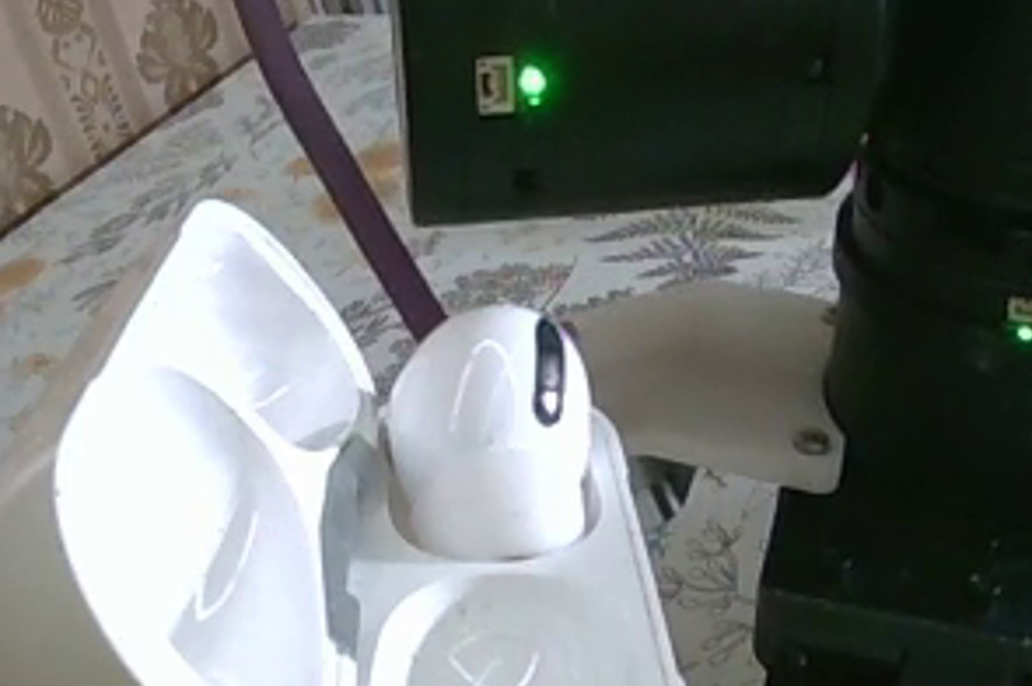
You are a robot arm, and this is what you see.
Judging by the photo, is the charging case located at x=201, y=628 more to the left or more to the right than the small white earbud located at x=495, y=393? left
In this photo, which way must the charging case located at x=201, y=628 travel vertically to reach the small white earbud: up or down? up
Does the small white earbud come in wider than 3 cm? no
